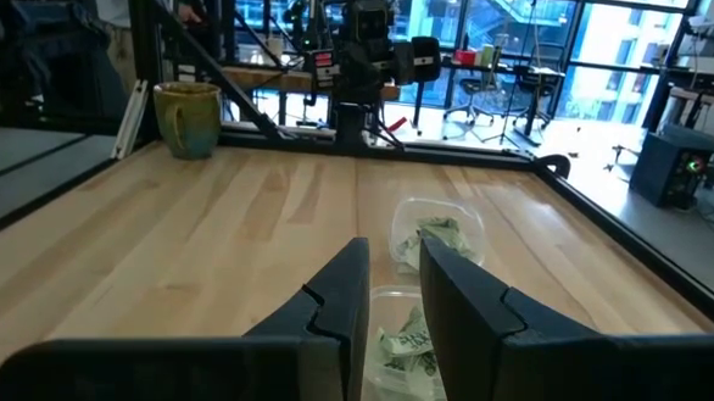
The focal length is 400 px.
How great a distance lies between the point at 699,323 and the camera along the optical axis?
373 mm

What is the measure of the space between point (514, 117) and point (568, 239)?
13.039ft

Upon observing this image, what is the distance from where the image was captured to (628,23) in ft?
12.77

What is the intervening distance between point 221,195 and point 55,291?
0.751 ft

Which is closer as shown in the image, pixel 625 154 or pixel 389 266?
pixel 389 266

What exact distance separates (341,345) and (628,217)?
129.00 inches

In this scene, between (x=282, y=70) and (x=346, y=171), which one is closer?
(x=346, y=171)

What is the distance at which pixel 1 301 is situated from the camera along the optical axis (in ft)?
1.05

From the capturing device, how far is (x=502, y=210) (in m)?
0.58

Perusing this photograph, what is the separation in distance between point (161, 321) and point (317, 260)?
0.16 meters

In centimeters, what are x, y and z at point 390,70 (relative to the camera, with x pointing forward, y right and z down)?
(56.0, 4.8, -18.5)

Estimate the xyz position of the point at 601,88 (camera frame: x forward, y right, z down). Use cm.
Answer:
(407.2, 257.4, -118.0)

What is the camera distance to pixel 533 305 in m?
0.07

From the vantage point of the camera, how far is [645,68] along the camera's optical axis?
12.845 ft

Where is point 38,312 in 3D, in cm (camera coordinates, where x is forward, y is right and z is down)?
(31.3, -24.8, 8.7)

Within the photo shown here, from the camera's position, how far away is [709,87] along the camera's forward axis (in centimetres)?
313.5

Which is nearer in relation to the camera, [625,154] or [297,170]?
[297,170]

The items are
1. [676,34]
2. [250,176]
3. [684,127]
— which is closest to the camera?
[250,176]

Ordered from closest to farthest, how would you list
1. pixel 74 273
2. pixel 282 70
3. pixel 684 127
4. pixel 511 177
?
pixel 74 273
pixel 511 177
pixel 282 70
pixel 684 127

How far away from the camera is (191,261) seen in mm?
394

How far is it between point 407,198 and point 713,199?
3.73 metres

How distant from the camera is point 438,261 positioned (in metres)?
0.09

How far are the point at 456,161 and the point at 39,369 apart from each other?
0.76m
